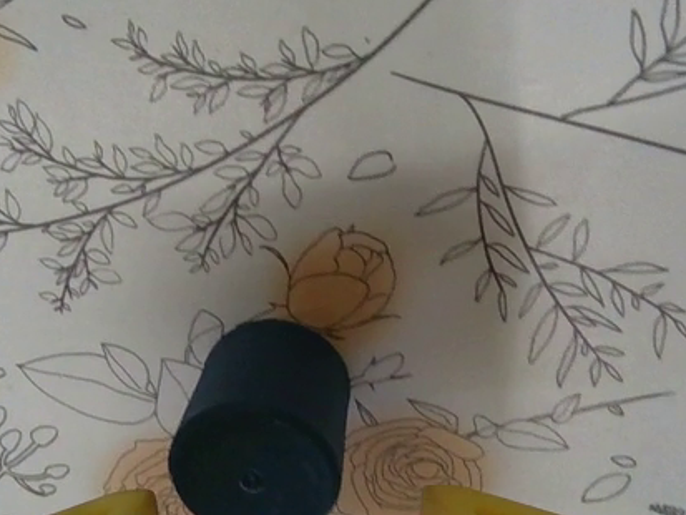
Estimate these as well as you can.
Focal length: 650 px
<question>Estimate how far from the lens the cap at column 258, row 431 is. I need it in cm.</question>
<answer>8.6</answer>
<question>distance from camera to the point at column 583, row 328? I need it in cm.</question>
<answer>10.5</answer>
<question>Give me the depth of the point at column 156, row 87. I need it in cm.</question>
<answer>9.4</answer>
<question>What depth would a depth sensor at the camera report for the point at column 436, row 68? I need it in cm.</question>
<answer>9.2</answer>
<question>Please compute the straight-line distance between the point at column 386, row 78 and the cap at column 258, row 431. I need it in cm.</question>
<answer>5.2</answer>
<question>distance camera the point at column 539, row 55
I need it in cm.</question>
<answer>9.1</answer>
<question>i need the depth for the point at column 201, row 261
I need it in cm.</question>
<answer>10.4</answer>
